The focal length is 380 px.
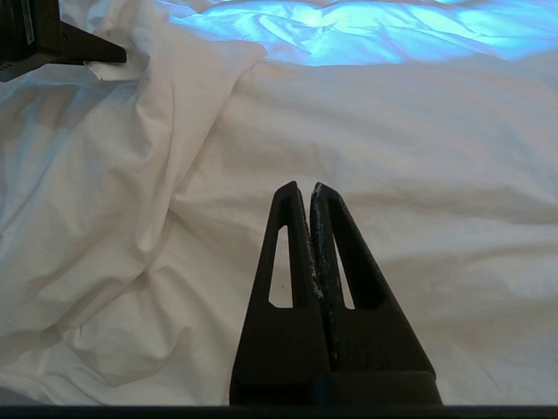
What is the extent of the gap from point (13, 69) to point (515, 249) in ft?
1.358

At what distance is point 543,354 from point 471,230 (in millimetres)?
103

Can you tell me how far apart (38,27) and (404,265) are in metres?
0.315

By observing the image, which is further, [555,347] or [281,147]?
[281,147]

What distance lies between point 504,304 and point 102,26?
1.284 ft

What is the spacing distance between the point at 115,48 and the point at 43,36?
0.061 metres

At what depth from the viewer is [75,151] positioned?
0.995ft

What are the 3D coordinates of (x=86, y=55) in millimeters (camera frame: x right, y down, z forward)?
(-150, -120, 290)

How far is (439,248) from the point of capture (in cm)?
30.2

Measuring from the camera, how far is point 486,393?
0.265m

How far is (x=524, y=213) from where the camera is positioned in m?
0.310

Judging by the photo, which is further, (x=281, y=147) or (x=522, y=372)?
(x=281, y=147)

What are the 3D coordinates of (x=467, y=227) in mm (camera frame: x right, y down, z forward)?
(156, 15, 308)

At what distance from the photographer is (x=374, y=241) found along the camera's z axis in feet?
1.003

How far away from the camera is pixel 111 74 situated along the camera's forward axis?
1.021 ft

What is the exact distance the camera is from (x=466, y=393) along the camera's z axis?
0.880 feet

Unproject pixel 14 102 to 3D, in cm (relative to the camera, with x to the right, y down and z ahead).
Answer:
(-23.6, -9.5, 33.1)

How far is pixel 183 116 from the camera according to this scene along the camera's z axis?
34.2cm

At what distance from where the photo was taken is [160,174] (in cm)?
33.3

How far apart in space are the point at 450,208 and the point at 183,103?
0.838 feet
